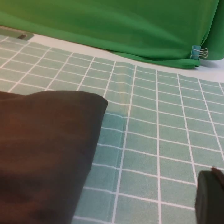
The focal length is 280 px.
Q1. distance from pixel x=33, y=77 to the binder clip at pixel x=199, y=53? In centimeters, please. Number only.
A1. 38.4

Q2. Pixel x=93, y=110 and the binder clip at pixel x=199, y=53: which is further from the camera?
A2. binder clip at pixel x=199, y=53

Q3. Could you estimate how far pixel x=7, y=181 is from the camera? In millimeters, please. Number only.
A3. 266

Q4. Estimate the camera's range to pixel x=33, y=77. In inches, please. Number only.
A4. 20.3

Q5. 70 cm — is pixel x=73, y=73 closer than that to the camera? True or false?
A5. True

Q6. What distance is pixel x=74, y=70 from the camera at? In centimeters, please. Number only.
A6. 56.6

